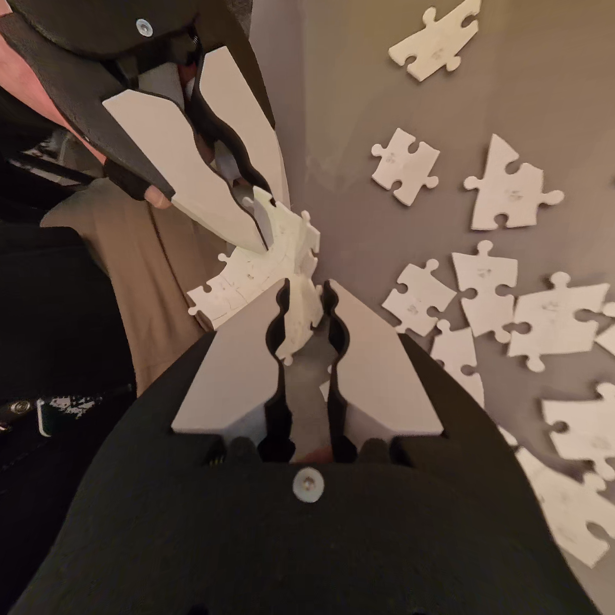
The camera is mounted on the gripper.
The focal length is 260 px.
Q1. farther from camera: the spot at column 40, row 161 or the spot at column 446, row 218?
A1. spot at column 40, row 161

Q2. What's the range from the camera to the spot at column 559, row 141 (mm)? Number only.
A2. 108

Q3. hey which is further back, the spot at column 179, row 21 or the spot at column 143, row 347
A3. spot at column 143, row 347

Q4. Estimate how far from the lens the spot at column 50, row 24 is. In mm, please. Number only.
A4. 94

